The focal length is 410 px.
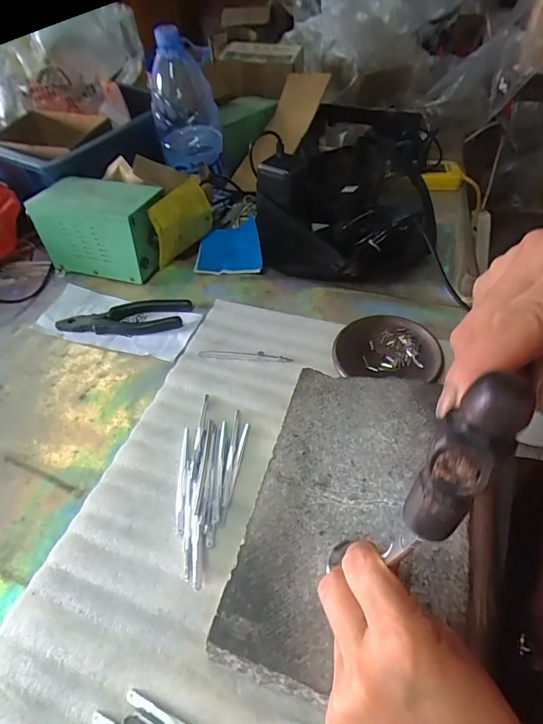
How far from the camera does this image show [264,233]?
58.9 centimetres

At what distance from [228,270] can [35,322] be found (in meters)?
0.264

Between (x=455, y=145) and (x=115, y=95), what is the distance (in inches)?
26.27

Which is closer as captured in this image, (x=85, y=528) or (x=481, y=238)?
(x=85, y=528)

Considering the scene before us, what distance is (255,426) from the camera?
0.417m

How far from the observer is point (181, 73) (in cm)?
60.7

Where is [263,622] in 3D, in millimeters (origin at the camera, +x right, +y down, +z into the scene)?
(-5, 163, 259)

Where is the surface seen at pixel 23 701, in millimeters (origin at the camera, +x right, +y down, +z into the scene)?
(-170, 232, 283)

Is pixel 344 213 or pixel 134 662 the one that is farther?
pixel 344 213

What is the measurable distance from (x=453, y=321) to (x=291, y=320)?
7.82 inches

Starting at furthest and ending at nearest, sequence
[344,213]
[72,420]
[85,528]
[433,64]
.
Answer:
1. [433,64]
2. [344,213]
3. [72,420]
4. [85,528]

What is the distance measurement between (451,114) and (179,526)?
902 mm

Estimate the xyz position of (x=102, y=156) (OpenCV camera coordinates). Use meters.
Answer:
(-0.338, -0.410, 0.828)

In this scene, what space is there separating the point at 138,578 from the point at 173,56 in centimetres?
65.9

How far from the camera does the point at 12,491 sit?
391 mm

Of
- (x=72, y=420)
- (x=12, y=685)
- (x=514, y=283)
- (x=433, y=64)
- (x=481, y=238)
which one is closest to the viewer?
(x=514, y=283)

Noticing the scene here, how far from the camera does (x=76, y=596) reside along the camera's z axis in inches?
12.72

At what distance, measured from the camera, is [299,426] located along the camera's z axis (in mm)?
351

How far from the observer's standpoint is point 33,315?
1.829ft

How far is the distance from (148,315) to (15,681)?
0.381 metres

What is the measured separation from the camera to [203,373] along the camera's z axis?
1.539 ft

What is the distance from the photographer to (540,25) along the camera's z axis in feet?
2.160

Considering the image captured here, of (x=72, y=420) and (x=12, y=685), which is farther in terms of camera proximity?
(x=72, y=420)
